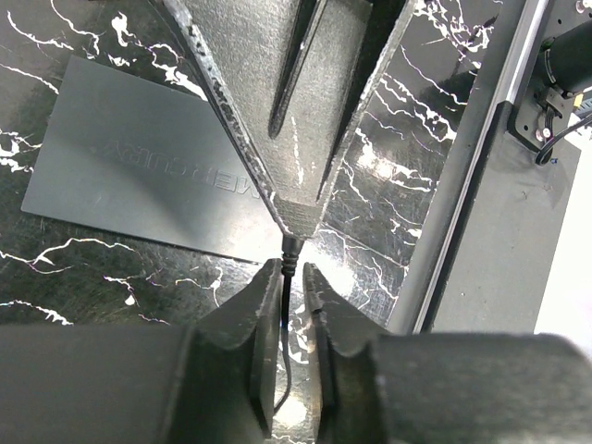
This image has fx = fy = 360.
Depth to the surface at (10, 182), please. (Unit: mm)
=> roughly 223mm
Between the surface at (250, 92) and the surface at (570, 290), which is at greater depth?
=> the surface at (570, 290)
100mm — is the surface at (229, 208) closer than that to the camera?
=> no
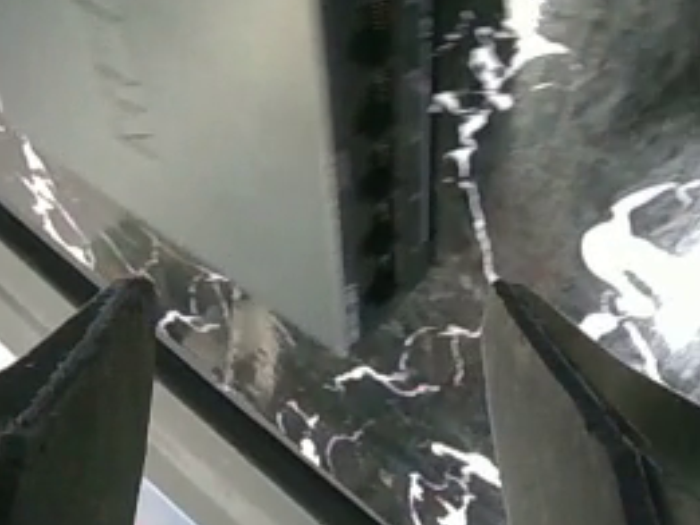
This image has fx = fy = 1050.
Depth to the surface at (591, 79), please. (Unit: mm)
=> roughly 142mm
Between the surface at (682, 518) and the surface at (653, 199), which is at greater depth?
=> the surface at (653, 199)
530mm — is the surface at (221, 464) closer than that to the camera?
=> yes
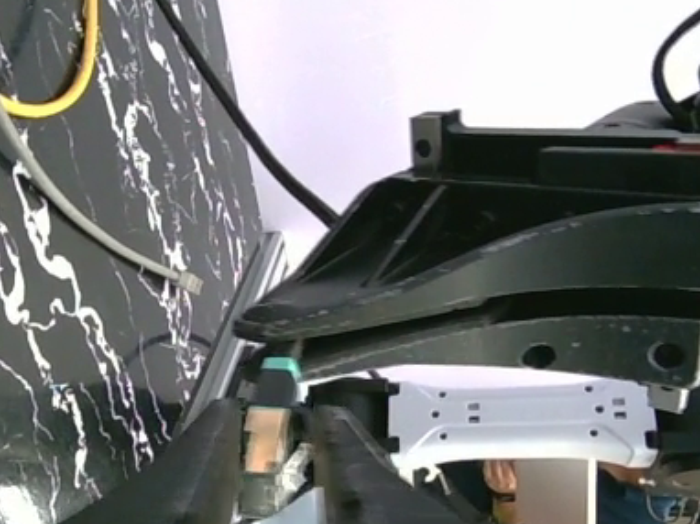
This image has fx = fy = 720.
Depth to the surface at (195, 495), please. (Unit: mm)
=> roughly 88mm
Between the surface at (290, 268) and the surface at (645, 431), which is at greater depth?
=> the surface at (290, 268)
280mm — is the surface at (207, 352) closer than that to the camera?
=> no
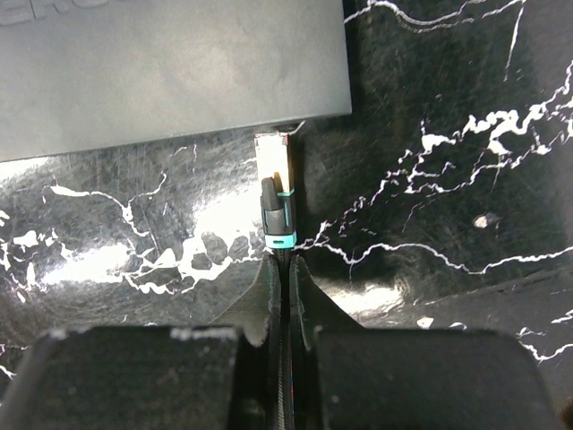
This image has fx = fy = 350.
Depth to the surface at (162, 294), please. (Unit: mm)
=> roughly 169mm
Between the surface at (4, 212) and the surface at (115, 104), which is at greater depth?
=> the surface at (4, 212)
200mm — is the surface at (201, 77) closer than that to the camera?
=> yes
